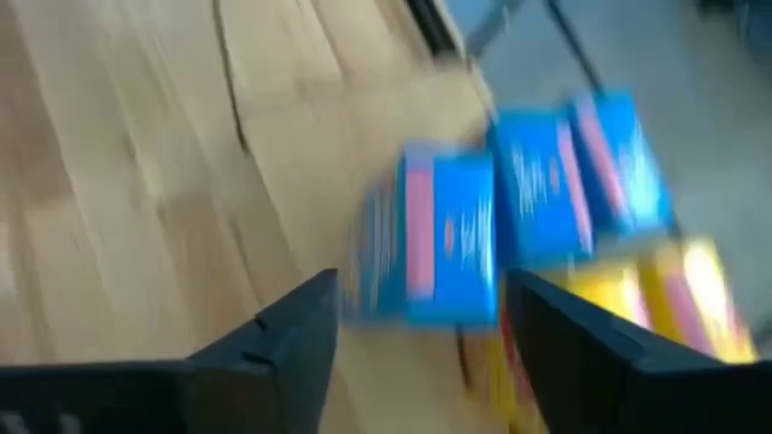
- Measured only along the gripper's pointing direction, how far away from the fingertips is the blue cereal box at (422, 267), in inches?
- Approximately 1.6 in.
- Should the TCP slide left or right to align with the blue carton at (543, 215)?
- Right.
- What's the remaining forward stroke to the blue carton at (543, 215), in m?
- Approximately 0.067 m.
